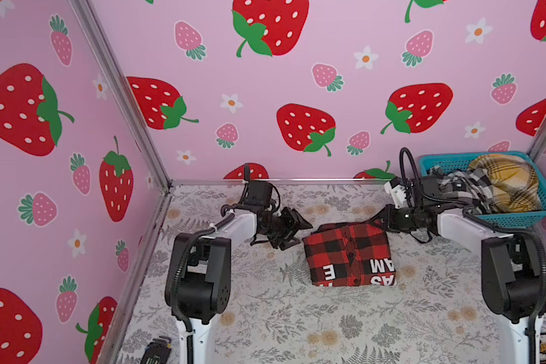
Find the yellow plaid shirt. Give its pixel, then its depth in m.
(515, 183), 1.086 m
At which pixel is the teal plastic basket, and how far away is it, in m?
(525, 219), 1.064 m
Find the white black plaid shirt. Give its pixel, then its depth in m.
(472, 186), 1.099 m
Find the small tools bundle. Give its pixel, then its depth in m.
(156, 355), 0.853 m
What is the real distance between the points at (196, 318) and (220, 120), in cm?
66.3
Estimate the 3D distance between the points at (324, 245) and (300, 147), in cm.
35.4
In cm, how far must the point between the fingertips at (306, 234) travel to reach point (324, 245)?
8.2
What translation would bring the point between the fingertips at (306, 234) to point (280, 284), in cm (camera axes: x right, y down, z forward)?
-6.8, 13.4, -4.6
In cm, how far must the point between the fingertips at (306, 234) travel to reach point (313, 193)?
20.2
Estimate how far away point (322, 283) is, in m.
0.933
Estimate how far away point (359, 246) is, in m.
0.989
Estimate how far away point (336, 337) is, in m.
0.908
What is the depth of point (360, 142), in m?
1.156
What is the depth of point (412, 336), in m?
0.908
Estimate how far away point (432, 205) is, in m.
0.849
